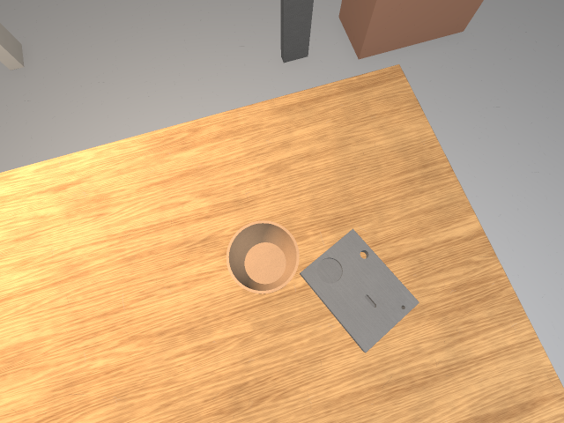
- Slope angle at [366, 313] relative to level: 0°
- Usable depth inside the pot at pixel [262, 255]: 75 millimeters
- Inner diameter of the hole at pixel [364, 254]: 14 millimeters
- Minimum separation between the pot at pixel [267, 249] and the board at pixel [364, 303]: 16 millimeters
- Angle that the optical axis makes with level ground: 73°
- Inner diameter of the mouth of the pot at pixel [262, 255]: 101 millimeters
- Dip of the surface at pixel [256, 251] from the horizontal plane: 1°
